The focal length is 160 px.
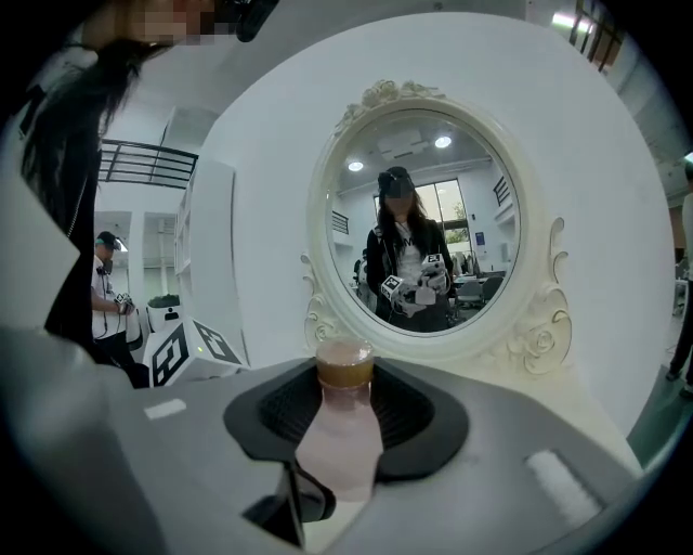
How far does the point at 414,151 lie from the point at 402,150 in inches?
1.17

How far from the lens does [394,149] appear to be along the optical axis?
337 millimetres

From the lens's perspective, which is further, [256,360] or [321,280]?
[256,360]

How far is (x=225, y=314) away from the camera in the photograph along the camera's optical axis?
795 millimetres

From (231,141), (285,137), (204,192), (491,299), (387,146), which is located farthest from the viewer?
(231,141)

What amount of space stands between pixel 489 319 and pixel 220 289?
3.650ft

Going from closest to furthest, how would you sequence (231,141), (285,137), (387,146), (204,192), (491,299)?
(491,299) < (387,146) < (285,137) < (204,192) < (231,141)

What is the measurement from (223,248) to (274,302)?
0.53 metres

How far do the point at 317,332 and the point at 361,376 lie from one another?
375 millimetres

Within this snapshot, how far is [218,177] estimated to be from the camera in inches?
29.96

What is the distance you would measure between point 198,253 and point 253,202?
1.337 ft

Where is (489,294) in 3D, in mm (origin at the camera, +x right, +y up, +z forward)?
(290, -36, 270)

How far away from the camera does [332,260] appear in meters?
0.43

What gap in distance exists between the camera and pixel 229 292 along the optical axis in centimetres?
82.6

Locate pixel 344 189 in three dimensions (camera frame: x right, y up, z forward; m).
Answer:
(-0.006, 0.236, 0.410)

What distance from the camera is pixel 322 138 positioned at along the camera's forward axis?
0.43m

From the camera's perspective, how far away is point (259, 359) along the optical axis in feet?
2.60

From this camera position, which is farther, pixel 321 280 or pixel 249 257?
pixel 249 257

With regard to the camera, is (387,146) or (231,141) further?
(231,141)

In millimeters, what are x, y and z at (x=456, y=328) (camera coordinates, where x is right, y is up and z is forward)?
(229, -109, 298)

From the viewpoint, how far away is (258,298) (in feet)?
2.37

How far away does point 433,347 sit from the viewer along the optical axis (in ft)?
0.96

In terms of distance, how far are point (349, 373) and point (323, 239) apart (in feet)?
1.27
